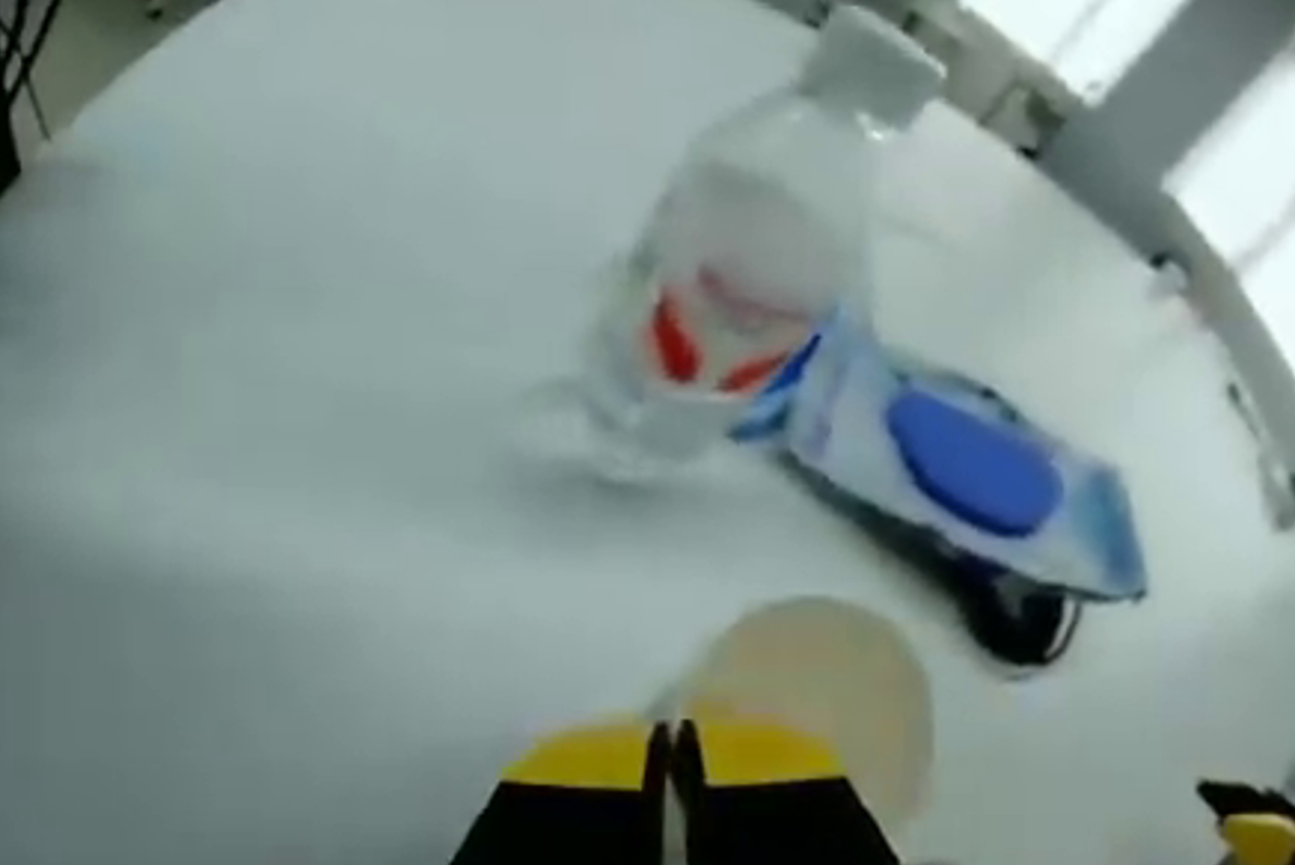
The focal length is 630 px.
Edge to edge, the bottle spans 5.6 cm.
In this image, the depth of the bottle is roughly 15.0 cm.
